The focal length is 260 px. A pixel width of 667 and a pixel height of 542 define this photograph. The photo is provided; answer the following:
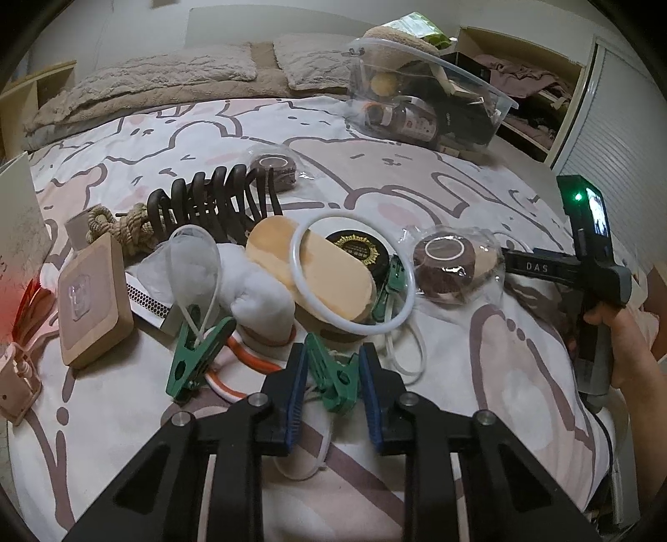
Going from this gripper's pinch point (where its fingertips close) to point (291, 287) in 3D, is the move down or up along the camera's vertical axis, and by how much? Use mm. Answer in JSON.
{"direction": "up", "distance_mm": 34}

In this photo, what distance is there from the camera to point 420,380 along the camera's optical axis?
13.6 centimetres

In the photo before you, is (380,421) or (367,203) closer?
(380,421)

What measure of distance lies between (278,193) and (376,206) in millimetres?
101

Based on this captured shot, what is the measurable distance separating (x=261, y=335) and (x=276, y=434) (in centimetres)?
6.7

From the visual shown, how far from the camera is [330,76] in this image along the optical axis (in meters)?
0.610

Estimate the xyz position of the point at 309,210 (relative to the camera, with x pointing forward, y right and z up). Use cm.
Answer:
(22.7, -2.0, 7.0)

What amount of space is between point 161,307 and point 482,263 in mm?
244

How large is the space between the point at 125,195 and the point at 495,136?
1311mm

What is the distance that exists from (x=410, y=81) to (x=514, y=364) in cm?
50.3

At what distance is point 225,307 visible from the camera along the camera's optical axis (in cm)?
12.0

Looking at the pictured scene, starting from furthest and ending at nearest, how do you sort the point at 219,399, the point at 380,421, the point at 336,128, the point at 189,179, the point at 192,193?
the point at 336,128 → the point at 189,179 → the point at 192,193 → the point at 219,399 → the point at 380,421

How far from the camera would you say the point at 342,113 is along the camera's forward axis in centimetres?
51.9

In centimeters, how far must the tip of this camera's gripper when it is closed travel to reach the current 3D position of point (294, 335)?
2.3

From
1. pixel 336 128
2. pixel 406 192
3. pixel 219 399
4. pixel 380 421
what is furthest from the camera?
pixel 336 128

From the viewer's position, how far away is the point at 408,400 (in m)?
0.075

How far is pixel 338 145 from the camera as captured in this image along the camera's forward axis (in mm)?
369

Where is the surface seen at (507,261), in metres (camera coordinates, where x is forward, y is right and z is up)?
(0.195, 0.162, 0.023)

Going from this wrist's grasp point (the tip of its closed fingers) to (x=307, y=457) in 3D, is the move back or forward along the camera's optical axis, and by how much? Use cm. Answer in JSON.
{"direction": "back", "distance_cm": 3.0}

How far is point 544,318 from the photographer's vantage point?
18.6 centimetres

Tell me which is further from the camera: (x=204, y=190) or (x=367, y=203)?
(x=367, y=203)

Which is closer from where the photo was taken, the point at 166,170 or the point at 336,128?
the point at 166,170

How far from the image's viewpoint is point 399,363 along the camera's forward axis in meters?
0.142

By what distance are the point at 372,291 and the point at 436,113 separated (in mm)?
492

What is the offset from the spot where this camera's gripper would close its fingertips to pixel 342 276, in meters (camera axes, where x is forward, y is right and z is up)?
(0.005, 0.006, 0.040)

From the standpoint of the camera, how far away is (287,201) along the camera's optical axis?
23.1cm

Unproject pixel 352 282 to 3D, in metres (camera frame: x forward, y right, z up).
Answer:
(0.134, 0.011, 0.003)
